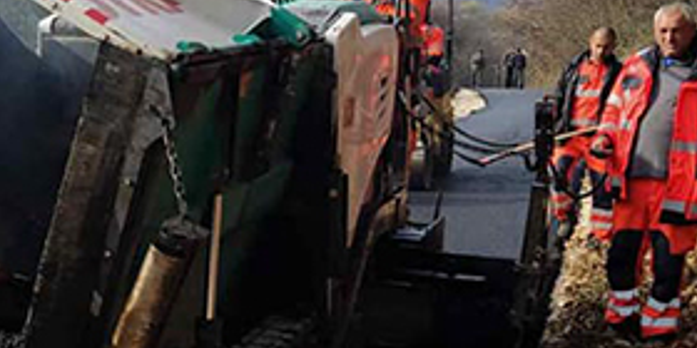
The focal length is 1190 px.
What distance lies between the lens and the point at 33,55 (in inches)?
159

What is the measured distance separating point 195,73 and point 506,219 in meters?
4.80

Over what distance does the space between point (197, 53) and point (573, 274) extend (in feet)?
16.8

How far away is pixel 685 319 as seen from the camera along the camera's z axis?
631 centimetres

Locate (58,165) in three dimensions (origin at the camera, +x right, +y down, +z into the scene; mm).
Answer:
(-996, -32, 4017)

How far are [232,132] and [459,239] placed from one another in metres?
3.66

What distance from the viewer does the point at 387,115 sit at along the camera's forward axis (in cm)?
533

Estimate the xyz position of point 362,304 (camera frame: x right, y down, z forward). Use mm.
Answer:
(64, 641, 5849)

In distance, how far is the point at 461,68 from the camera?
32.3 m

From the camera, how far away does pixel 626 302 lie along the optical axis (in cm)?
622

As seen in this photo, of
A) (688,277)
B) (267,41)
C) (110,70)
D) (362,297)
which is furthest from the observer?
(688,277)

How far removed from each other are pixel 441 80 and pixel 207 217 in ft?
20.0

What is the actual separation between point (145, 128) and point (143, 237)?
1.19ft

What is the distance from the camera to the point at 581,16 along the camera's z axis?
82.0 feet

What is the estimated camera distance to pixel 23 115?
4.05 meters

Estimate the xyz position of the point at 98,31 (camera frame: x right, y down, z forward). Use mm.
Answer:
(-637, -365, 3000)

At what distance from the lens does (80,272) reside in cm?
311

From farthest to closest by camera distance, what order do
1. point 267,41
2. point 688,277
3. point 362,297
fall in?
point 688,277 > point 362,297 > point 267,41

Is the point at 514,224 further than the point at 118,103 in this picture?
Yes

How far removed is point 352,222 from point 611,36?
3.61 meters

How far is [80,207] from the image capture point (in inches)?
121
